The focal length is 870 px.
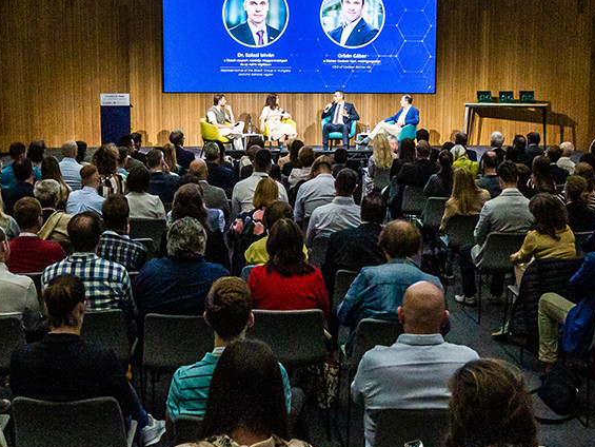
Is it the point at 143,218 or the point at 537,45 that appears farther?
the point at 537,45

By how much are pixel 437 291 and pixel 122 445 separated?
130 centimetres

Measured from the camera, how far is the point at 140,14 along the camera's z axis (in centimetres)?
1552

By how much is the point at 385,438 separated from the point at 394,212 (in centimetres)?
604

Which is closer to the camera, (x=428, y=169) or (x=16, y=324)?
(x=16, y=324)

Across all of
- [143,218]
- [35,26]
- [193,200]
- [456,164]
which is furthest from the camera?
[35,26]

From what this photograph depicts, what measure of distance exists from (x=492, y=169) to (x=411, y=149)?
1.72 metres

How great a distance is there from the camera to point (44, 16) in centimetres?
1541

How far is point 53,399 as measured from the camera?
128 inches

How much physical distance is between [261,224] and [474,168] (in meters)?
3.82

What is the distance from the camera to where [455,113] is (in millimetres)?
16429

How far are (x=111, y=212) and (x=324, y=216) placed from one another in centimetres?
170

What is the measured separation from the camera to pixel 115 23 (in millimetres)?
15507

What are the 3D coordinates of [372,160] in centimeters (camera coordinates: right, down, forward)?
(89, -74, 1028)

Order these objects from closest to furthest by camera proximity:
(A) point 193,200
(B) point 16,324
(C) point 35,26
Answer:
(B) point 16,324, (A) point 193,200, (C) point 35,26

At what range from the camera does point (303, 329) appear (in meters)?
4.23

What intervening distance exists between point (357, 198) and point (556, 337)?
453 cm

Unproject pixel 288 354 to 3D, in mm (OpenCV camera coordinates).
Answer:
(-47, 647, 4268)

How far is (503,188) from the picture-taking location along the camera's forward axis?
6591mm

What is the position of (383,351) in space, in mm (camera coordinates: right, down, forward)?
(327, 484, 3276)

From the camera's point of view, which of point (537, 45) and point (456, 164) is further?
point (537, 45)

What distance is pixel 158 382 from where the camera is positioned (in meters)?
5.37

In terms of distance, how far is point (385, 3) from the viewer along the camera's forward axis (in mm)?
15808
